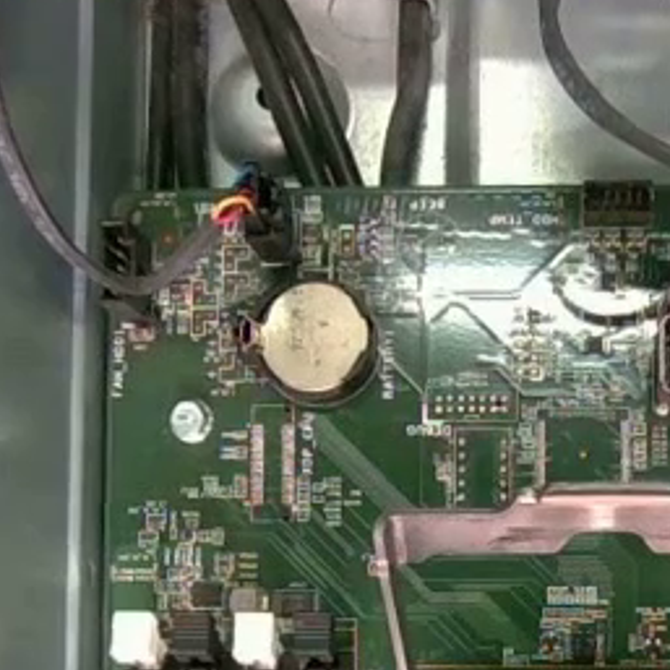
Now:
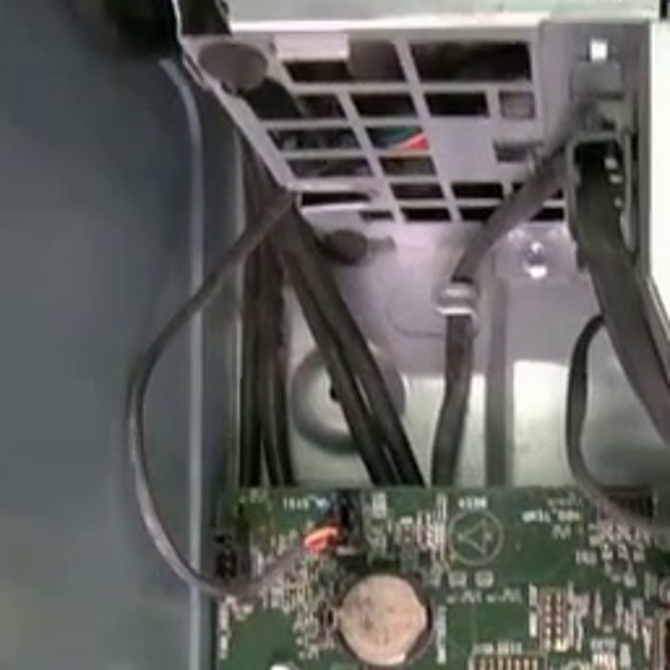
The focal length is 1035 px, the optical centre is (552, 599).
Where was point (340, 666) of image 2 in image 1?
[261, 404]
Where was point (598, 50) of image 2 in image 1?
out of view
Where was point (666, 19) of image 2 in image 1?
out of view
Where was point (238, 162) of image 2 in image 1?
out of view
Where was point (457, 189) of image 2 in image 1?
out of view
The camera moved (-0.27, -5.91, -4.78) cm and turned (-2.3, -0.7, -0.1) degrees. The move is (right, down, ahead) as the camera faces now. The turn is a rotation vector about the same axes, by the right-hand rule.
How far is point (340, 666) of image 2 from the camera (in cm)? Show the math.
Match in image 1: (261, 404)
Lens distortion: small
Without the rotation = (261, 404) rotated by (2.3, 0.7, 0.1) degrees = (273, 361)
Disparity in y = 361 - 666 = -305 px
Pixels from centre = 361 - 599 = -238 px
Depth = (focal length * move down - pixels from centre * move ahead) / disparity = (1035 * (-5.91) - (-238) * (-4.78)) / (-305) = (-6116.85 - 1137.64) / (-305) = -7254.49 / (-305) = 23.8 cm
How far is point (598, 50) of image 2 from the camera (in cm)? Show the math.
Match in image 1: out of view, so can't triangulate
Estimated depth ~ 16.3 cm
